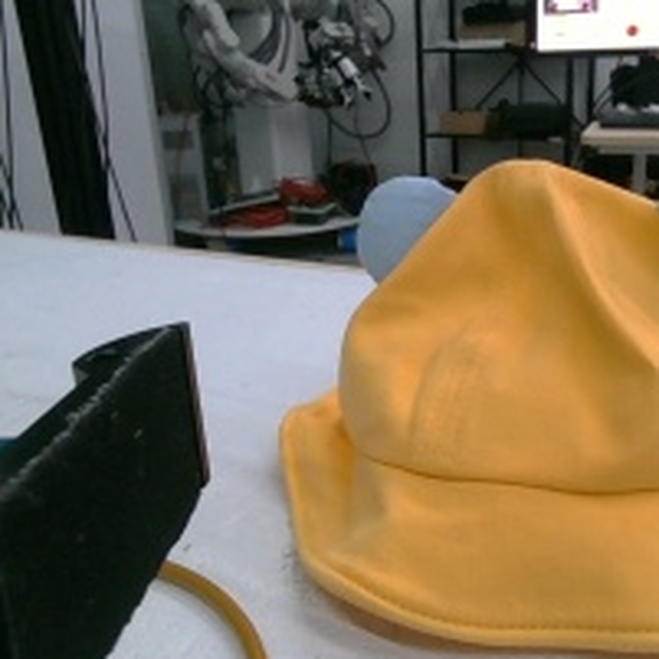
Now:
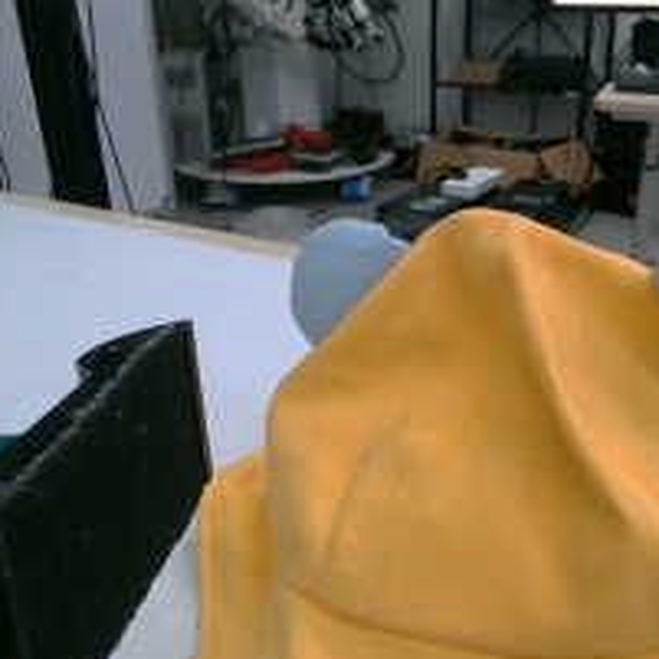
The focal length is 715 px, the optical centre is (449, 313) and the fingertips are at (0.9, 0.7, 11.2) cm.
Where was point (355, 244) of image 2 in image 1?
[413, 194]
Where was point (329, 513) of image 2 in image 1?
[408, 400]
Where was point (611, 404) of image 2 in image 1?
[635, 305]
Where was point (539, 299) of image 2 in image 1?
[572, 223]
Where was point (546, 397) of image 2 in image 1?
[584, 294]
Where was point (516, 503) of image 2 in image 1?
[565, 375]
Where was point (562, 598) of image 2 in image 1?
[608, 439]
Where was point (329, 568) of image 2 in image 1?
[413, 439]
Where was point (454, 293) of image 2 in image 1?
[498, 227]
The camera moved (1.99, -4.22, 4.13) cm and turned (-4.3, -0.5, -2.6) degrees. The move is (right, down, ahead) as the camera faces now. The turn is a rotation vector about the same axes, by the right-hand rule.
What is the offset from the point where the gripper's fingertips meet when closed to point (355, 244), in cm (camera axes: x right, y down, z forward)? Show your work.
Same point in image 1: (413, 194)
Lens distortion: small
Corrected for the turn = (413, 194) rotated by (4.3, 0.5, 2.6) degrees = (425, 137)
Parallax in y = 137 - 244 = -107 px
Pixels from centre = 137 - 313 = -176 px
Depth = (focal length * move down - pixels from centre * move ahead) / parallax = (715 * (-4.22) - (-176) * 4.13) / (-107) = (-3017.3 - (-726.88)) / (-107) = -2290.42 / (-107) = 21.4 cm
Right of the camera = (x - centre x) * depth / focal length = (355 - 449) * 21.4 / 715 = -2.8 cm
Down from the camera = (y - centre y) * depth / focal length = (244 - 313) * 21.4 / 715 = -2.1 cm
From the fingertips = (right, down, depth) - fingertips = (-2.8, -2.1, 21.4) - (0.9, 0.7, 11.2) = (-3.7, -2.8, 10.2) cm
Between the fingers? no
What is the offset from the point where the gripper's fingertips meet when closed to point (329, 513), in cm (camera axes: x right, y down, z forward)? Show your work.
Same point in image 1: (408, 400)
Lens distortion: small
Corrected for the turn = (408, 400) rotated by (4.3, 0.5, 2.6) degrees = (412, 344)
Parallax in y = 344 - 513 = -169 px
Pixels from centre = 344 - 313 = 31 px
Depth = (focal length * move down - pixels from centre * move ahead) / parallax = (715 * (-4.22) - 31 * 4.13) / (-169) = (-3017.3 - 128.03) / (-169) = -3145.33 / (-169) = 18.6 cm
Right of the camera = (x - centre x) * depth / focal length = (329 - 449) * 18.6 / 715 = -3.1 cm
Down from the camera = (y - centre y) * depth / focal length = (513 - 313) * 18.6 / 715 = 5.2 cm
From the fingertips = (right, down, depth) - fingertips = (-3.1, 5.2, 18.6) - (0.9, 0.7, 11.2) = (-4.0, 4.5, 7.4) cm
Between the fingers? no
